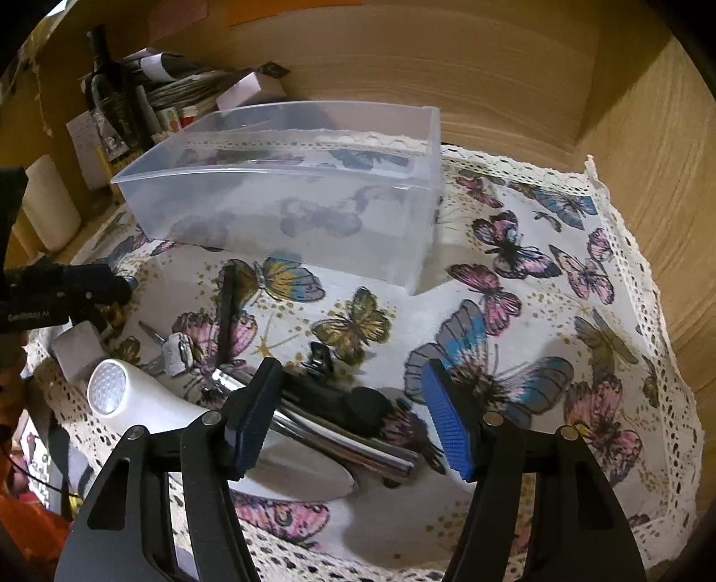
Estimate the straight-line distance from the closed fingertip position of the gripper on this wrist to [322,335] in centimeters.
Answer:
3.1

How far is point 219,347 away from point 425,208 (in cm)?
13.3

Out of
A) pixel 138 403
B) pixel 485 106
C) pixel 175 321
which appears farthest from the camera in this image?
pixel 485 106

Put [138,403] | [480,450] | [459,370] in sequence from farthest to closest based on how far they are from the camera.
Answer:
[459,370], [138,403], [480,450]

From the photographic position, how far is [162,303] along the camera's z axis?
0.545ft

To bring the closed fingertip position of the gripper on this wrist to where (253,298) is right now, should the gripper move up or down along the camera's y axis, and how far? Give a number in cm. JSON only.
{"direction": "up", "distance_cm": 3.5}

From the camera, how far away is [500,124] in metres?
0.281

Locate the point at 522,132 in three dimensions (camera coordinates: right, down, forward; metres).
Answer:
(0.236, -0.227, 0.278)

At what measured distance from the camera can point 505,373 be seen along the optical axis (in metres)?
0.130

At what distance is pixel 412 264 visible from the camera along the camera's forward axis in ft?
0.495

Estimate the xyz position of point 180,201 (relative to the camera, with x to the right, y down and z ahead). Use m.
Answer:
(-0.121, -0.068, 0.161)

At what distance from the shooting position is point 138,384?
98 millimetres

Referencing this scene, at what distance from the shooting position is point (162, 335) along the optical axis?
151 millimetres

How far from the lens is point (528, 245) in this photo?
0.191 m

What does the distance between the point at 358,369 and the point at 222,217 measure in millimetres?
129

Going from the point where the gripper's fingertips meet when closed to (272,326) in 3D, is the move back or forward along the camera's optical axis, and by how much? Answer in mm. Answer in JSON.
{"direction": "forward", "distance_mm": 25}

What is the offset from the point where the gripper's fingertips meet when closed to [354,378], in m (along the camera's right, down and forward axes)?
(0.001, 0.005, 0.006)

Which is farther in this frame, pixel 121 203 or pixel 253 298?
pixel 121 203

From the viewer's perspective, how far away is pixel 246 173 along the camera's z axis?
0.429 feet

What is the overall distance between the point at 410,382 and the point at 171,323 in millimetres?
154

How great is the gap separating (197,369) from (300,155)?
256 mm

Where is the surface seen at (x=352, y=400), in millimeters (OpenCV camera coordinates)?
(1, 45, 115)

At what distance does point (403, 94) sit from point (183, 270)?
0.337 meters

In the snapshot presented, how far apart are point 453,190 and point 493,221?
0.051m

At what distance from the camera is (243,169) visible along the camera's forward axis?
0.129 meters

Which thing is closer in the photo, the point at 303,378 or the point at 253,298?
the point at 303,378

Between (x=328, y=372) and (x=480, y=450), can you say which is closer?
(x=480, y=450)
